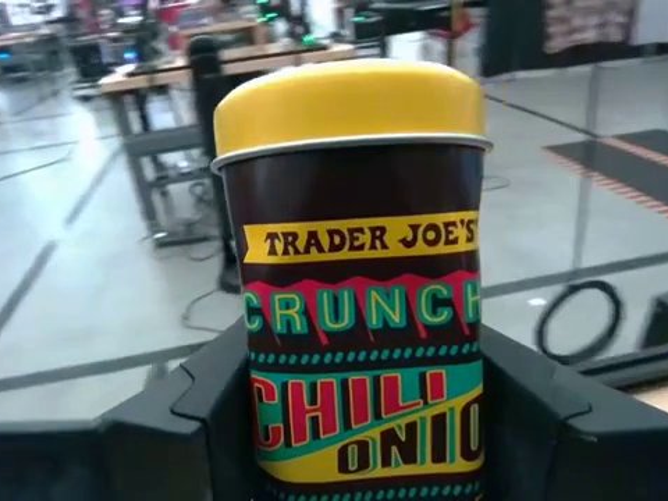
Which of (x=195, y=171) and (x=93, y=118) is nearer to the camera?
(x=195, y=171)

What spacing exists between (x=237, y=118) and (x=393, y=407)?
1.96 inches

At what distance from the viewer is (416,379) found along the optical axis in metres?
0.07

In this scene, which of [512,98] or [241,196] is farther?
[512,98]

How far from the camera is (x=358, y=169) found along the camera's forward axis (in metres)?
0.07

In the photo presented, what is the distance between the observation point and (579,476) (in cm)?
5.6

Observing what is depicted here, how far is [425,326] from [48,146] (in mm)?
5199

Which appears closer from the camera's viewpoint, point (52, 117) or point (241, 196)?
point (241, 196)

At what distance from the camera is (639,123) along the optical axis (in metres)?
3.40

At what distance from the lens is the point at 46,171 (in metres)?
3.64

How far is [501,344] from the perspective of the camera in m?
0.08

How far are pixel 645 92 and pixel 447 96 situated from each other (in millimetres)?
4929

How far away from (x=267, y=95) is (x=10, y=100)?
618.8 centimetres

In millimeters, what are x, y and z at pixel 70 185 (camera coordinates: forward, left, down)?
(3338, 2034, -498)

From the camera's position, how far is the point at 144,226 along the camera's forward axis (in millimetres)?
2630

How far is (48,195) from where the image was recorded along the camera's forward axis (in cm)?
319.4

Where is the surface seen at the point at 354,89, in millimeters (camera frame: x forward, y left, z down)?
(64, -3, -23)

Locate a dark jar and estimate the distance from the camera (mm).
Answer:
(361, 279), 67 mm

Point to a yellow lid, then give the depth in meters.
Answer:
[347, 106], 0.064 meters
